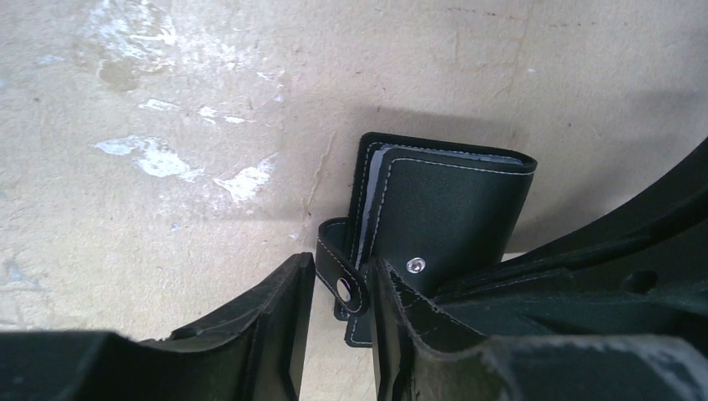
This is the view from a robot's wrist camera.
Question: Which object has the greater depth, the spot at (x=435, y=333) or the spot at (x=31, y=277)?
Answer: The spot at (x=31, y=277).

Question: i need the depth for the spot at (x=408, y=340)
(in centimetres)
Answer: 6.7 centimeters.

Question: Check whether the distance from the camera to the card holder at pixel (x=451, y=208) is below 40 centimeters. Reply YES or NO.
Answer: YES.

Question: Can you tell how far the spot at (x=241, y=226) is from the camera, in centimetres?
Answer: 17.1 centimeters.

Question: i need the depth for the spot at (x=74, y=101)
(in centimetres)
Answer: 14.0 centimeters.

